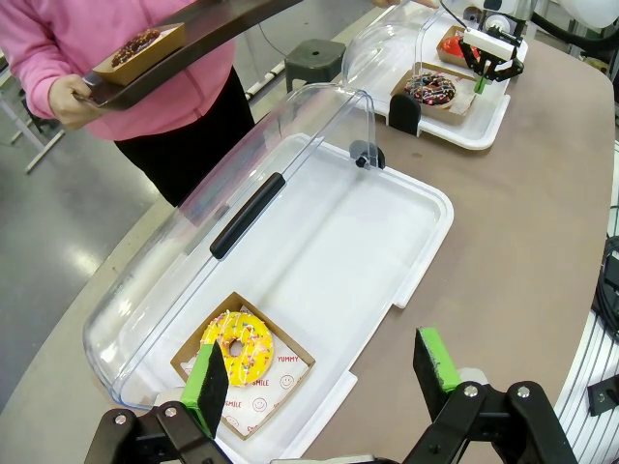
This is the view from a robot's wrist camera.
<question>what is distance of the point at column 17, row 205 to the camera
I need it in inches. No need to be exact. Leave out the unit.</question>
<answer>81</answer>
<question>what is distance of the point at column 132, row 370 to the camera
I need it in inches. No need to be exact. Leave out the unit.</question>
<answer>11</answer>
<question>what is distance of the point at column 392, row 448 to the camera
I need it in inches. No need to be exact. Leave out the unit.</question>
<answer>14</answer>
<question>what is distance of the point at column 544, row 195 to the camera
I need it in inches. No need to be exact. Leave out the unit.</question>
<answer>19</answer>
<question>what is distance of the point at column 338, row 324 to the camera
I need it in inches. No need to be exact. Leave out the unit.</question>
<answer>17</answer>
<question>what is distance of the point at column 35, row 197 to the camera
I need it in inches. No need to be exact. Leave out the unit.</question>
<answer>80</answer>
